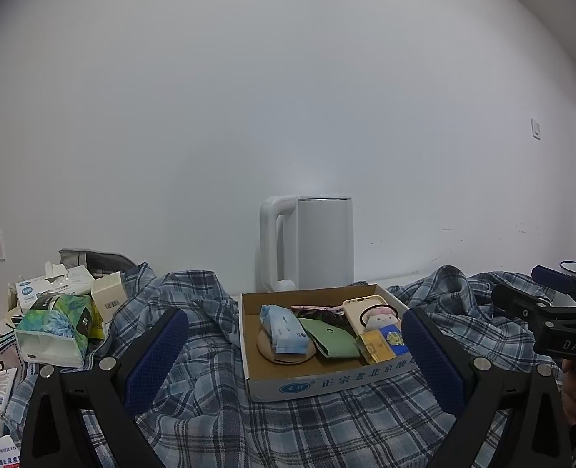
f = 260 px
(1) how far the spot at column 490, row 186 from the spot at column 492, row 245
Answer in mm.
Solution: 206
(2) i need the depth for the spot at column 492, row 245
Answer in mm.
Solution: 679
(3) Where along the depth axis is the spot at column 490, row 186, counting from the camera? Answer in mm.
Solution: 635
